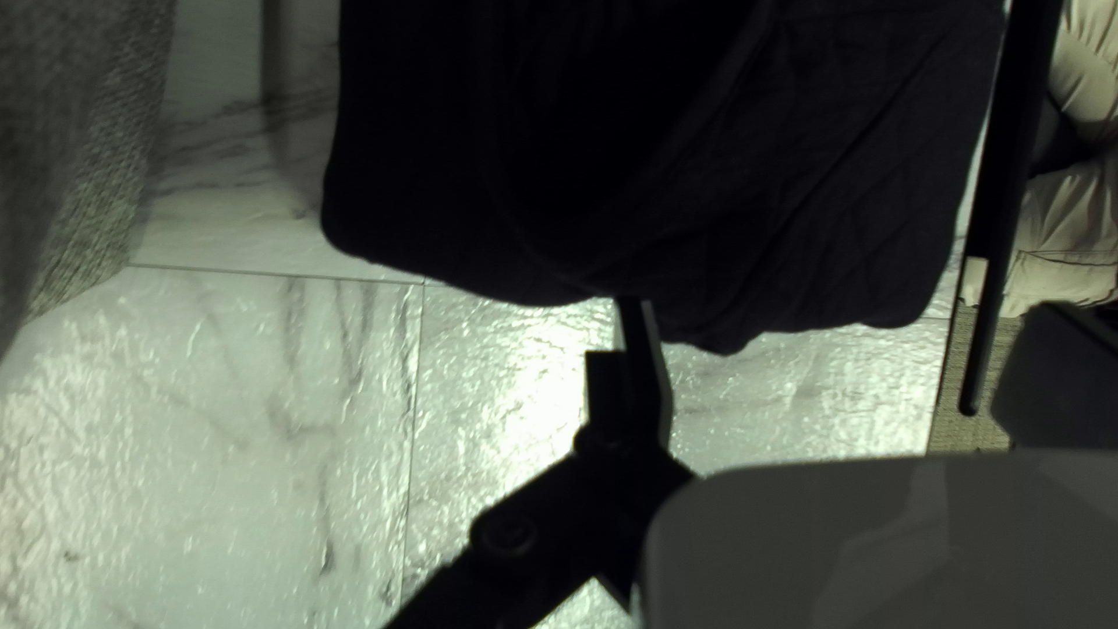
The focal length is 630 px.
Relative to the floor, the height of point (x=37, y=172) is 0.10 m.
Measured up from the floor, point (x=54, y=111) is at 0.10 m.
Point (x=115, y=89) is 0.03 m above the floor.
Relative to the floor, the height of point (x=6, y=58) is 0.10 m.
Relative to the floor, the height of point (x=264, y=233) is 0.00 m.
